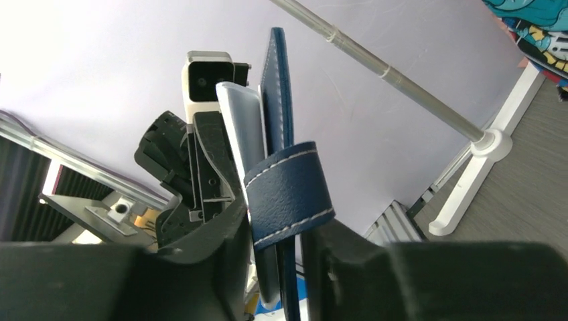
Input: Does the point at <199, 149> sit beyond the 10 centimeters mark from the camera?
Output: yes
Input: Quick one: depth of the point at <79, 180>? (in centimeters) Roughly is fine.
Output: 367
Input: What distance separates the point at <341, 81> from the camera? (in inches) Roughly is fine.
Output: 24
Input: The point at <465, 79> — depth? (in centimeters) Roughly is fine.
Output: 59
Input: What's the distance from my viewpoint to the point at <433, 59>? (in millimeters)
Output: 582
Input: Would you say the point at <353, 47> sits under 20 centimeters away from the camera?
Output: no
